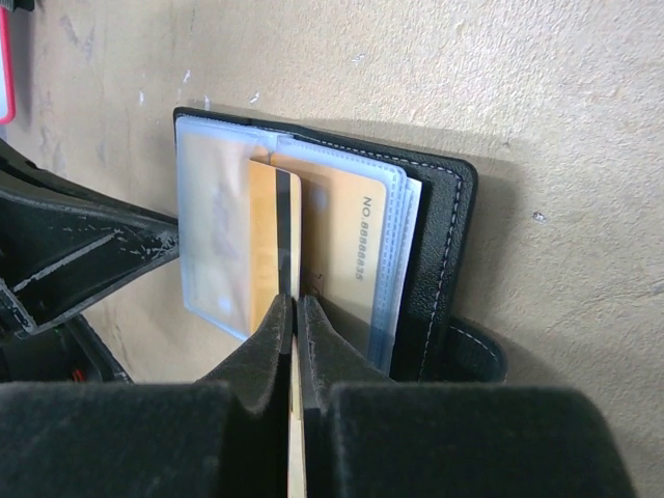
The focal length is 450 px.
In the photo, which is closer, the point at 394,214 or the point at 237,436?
the point at 237,436

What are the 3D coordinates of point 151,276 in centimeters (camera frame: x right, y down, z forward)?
(-11.7, 1.8, 28.6)

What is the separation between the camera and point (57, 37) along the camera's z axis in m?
0.333

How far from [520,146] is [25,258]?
0.647 feet

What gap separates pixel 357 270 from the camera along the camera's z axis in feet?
0.449

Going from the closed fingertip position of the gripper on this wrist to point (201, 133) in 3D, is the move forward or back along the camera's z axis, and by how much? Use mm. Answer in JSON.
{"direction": "forward", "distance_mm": 37}

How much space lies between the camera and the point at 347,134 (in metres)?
0.149

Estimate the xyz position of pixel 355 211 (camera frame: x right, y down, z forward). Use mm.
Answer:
(7, -11, 133)

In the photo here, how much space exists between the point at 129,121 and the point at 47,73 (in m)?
0.171

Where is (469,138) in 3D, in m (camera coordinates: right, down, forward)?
(0.035, -0.029, 0.120)

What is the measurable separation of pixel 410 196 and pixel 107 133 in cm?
25.3

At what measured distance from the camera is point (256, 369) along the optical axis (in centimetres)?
8.4

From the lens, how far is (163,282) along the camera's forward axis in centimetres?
27.5

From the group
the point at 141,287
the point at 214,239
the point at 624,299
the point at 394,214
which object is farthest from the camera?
the point at 141,287

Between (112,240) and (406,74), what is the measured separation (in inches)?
5.82

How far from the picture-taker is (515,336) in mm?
121

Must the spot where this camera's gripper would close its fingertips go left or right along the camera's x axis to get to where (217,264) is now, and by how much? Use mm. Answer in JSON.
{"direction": "left", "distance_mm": 39}

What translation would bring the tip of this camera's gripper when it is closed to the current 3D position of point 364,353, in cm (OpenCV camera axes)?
(2.2, 1.4, -0.9)

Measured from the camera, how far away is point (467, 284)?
12.8 centimetres

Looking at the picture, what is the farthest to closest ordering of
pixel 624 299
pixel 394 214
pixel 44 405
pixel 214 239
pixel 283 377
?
pixel 214 239
pixel 394 214
pixel 624 299
pixel 283 377
pixel 44 405

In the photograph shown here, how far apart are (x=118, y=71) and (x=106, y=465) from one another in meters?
0.288

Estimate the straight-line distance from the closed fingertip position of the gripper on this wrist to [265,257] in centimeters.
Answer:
2.7

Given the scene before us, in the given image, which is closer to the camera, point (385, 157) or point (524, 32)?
point (524, 32)

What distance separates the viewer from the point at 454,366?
0.421ft

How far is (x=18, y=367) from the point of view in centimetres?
38.7

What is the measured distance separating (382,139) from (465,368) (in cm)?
7.1

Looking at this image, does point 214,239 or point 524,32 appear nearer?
point 524,32
